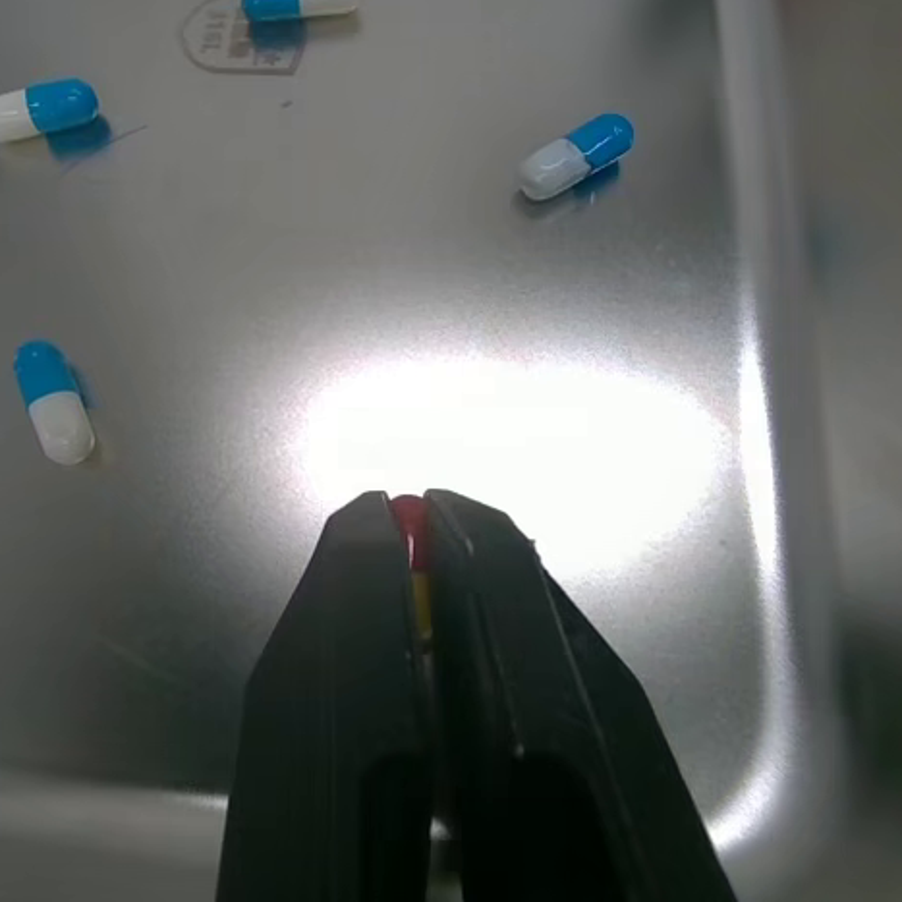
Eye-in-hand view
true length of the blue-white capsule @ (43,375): 1.9 cm
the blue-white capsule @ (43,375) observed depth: 11.0 cm
